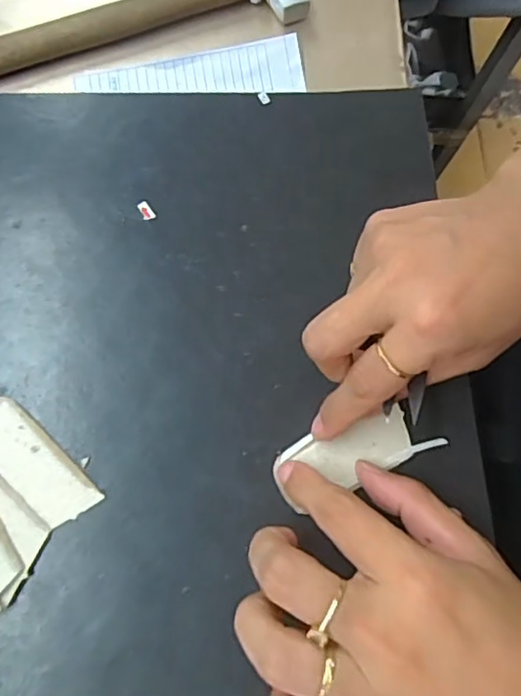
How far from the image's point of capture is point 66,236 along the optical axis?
0.31 meters

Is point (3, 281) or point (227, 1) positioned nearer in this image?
point (3, 281)

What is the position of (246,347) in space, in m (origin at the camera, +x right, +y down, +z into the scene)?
(-0.008, -0.002, 0.306)

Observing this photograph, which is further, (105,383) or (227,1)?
(227,1)

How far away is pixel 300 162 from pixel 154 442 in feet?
0.56

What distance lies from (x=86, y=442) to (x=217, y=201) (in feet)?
0.46

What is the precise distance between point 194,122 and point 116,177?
5.5 cm

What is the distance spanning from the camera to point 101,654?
0.28 m

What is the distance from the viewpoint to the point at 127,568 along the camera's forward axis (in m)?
0.28

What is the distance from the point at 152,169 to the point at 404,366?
0.18m

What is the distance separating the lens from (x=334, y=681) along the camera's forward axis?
227 mm

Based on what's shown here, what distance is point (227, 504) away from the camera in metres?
0.29

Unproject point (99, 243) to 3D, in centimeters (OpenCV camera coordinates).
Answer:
(-8.6, -5.6, 31.1)

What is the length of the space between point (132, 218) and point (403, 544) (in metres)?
0.20

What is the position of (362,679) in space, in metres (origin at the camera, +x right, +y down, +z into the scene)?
(0.034, 0.111, 0.228)

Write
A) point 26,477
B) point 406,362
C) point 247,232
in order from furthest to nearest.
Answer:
point 247,232
point 26,477
point 406,362

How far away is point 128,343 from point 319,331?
0.10 m

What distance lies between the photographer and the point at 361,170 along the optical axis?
0.33 metres

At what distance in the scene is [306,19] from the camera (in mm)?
371

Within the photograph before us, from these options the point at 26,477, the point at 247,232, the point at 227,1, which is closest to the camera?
the point at 26,477

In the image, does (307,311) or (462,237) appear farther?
(307,311)

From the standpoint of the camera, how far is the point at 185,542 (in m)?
0.29

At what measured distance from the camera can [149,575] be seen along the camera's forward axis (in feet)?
0.93
